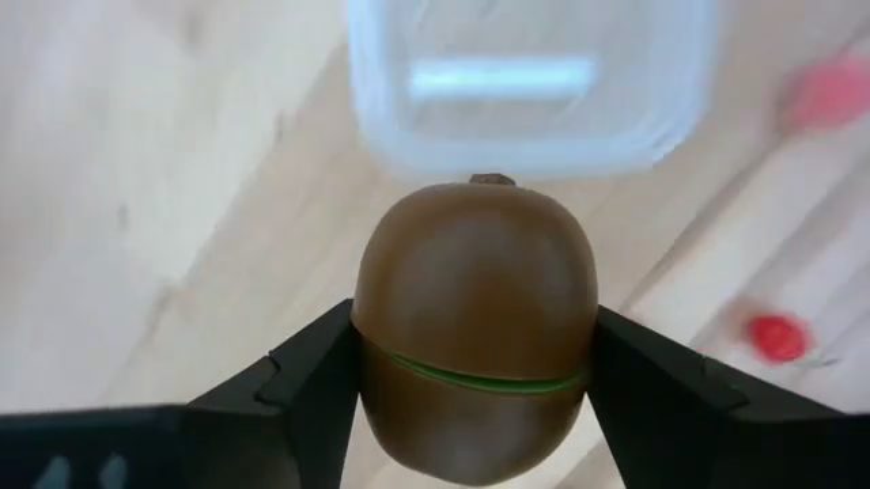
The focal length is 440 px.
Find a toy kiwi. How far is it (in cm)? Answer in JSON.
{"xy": [476, 300], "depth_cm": 7.9}
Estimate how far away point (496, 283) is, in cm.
8.0
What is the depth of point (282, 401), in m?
0.06
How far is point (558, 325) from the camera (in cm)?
8.2
